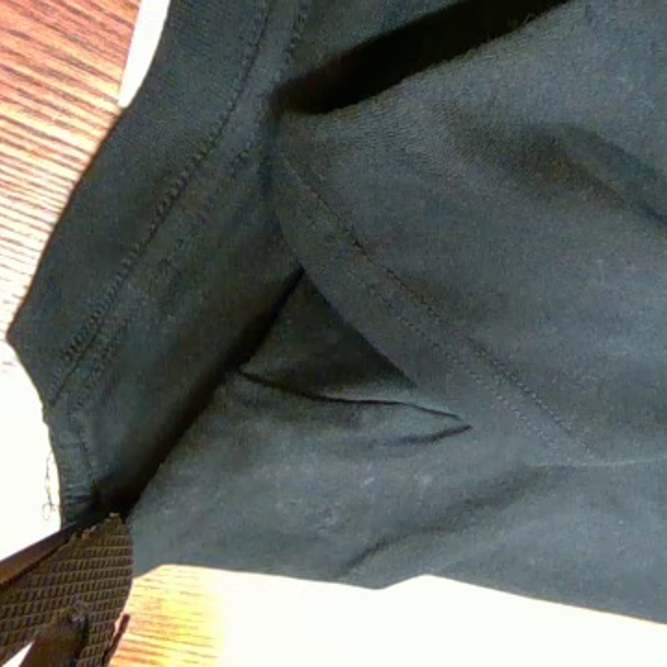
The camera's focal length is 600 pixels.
(1) Follow the gripper's pointing line: does it get within 4 cm of the fabric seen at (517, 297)? (yes/no)
Solution: yes
(2) How much reach is still needed along the approach axis to get level with the small white tag?
Solution: 7.4 cm
(3) Find the gripper displacement, left-right and up-down in the camera view, that aligns it with the small white tag.
Solution: 5.9 cm to the left, then 7.4 cm up
(4) What's the remaining forward stroke to the fabric?
Solution: 8.7 cm
